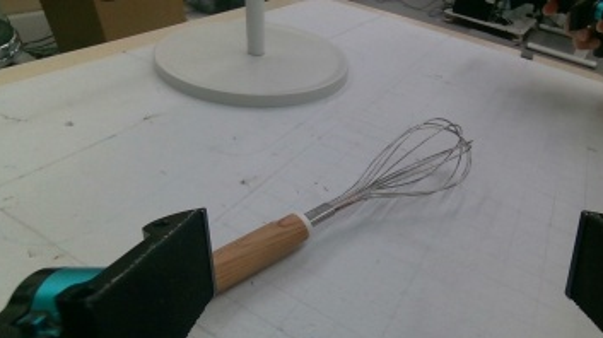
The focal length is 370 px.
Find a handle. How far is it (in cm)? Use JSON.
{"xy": [272, 243], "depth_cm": 20.4}
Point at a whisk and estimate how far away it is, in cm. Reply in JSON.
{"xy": [421, 166], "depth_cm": 31.5}
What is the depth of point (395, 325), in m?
0.20
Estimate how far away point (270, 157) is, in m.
0.29
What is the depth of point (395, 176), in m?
0.30
